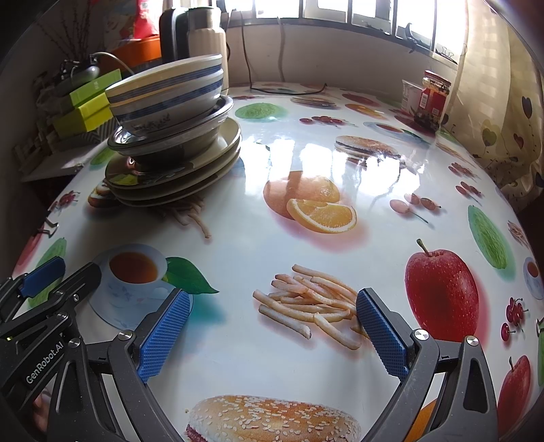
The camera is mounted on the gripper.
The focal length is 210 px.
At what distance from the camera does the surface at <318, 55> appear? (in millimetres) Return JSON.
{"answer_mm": 445}
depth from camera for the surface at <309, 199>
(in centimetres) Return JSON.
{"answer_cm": 17.1}
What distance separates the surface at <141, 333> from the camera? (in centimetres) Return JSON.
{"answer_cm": 6.7}
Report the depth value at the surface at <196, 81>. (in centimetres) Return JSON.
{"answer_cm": 12.0}
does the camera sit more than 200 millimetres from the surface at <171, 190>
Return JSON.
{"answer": false}
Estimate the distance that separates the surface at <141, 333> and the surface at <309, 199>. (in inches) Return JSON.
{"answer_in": 6.0}
